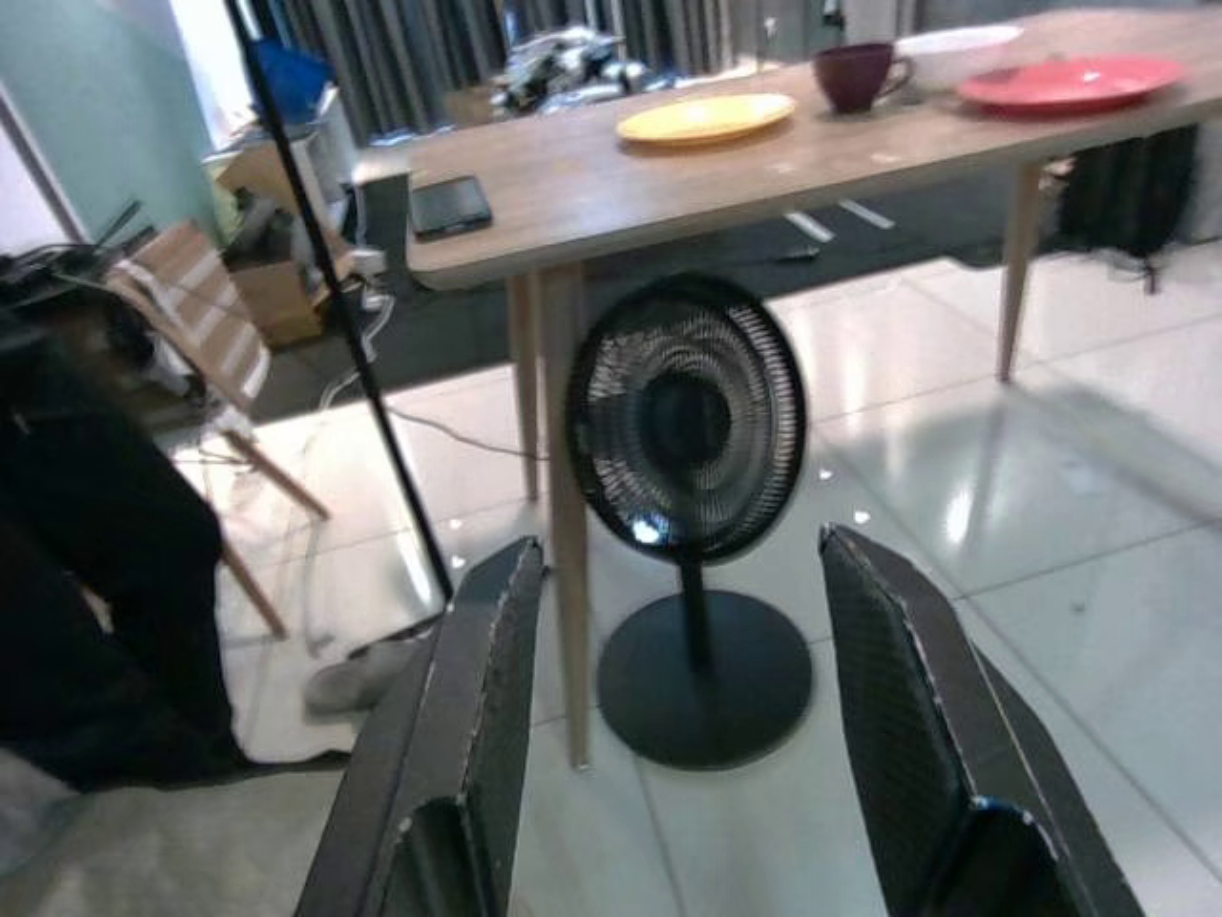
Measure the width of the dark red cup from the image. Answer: 6.3 cm wide.
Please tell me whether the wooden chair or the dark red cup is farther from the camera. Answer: The wooden chair is the more distant one.
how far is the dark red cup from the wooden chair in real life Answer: About 92.6 cm apart.
